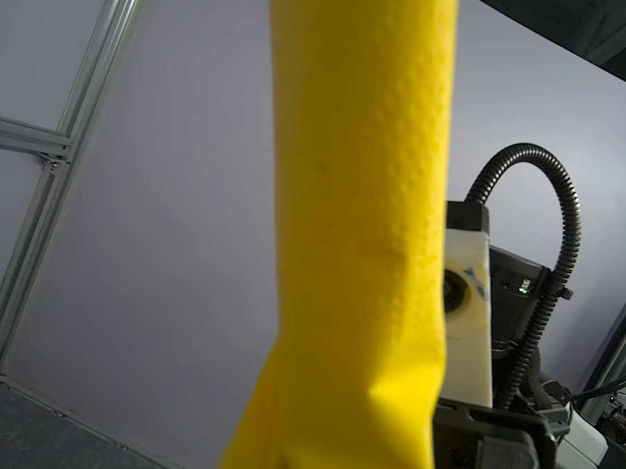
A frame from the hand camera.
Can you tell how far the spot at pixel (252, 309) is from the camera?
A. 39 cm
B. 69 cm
B

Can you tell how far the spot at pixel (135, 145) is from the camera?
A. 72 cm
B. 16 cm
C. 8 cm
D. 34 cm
A

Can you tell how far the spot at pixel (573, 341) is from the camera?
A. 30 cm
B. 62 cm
B

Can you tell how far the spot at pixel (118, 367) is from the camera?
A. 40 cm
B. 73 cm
B

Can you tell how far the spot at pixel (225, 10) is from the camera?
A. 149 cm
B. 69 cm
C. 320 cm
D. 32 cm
B

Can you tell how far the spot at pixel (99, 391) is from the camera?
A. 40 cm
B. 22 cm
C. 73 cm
C

